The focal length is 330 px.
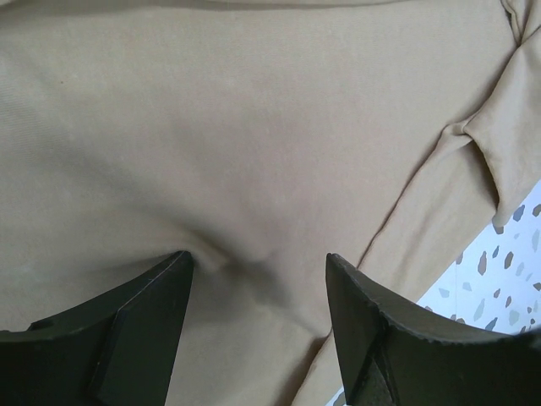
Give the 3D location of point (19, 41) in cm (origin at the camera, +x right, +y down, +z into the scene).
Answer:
(-8.8, -5.6, 11.2)

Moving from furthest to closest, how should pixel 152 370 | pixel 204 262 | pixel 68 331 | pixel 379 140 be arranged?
pixel 379 140 → pixel 204 262 → pixel 152 370 → pixel 68 331

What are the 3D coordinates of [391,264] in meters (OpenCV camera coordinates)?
(0.075, 0.038, 0.213)

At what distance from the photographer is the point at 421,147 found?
0.212 metres

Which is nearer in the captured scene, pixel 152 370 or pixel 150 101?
pixel 152 370

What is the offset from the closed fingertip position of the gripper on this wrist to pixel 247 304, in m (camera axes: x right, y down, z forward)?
(-0.007, 0.027, 0.021)

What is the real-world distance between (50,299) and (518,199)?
31.9 cm

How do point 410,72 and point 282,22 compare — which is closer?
point 282,22

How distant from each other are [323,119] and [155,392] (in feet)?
0.463

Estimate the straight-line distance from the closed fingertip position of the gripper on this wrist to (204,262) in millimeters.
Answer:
27

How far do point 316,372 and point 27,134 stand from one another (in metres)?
0.188

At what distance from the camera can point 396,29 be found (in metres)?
0.187

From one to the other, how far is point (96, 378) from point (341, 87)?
164mm

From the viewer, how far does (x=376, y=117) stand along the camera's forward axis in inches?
7.51

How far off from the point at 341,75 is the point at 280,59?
0.038 m

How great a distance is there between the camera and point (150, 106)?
13.4 centimetres

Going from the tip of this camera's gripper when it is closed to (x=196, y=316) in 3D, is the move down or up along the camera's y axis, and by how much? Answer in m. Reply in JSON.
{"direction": "down", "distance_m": 0.029}

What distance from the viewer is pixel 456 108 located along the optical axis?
0.730 feet

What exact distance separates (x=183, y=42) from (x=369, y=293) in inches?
4.77

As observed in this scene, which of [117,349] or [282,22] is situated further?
[282,22]

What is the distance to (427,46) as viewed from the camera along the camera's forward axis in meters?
0.201

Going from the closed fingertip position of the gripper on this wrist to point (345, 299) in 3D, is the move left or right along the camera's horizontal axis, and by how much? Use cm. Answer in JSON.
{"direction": "right", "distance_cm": 3.1}

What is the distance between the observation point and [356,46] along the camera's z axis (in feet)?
0.580

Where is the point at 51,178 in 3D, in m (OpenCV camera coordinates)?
(-0.084, -0.010, 0.122)

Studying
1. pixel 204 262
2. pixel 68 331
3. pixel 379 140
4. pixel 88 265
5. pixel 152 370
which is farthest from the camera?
pixel 379 140

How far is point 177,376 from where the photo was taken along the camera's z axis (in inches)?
6.17

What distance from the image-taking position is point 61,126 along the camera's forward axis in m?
0.121
